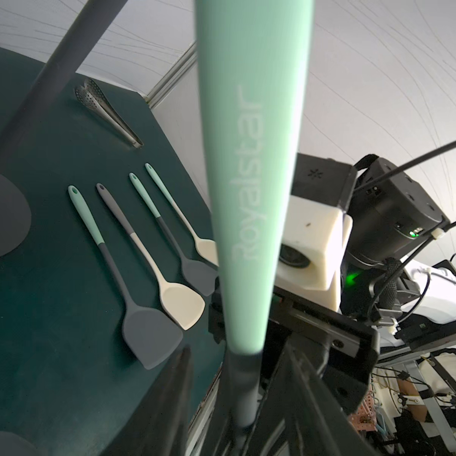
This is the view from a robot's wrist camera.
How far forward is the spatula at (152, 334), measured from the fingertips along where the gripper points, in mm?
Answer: 231 mm along the approach axis.
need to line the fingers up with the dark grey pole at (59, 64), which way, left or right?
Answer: Left, no doubt.
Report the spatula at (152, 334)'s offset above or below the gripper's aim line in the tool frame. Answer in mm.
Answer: It's 256 mm down in the gripper's frame.
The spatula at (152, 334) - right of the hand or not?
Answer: nope
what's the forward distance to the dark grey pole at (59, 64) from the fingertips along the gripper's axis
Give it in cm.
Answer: Approximately 18.7 cm.
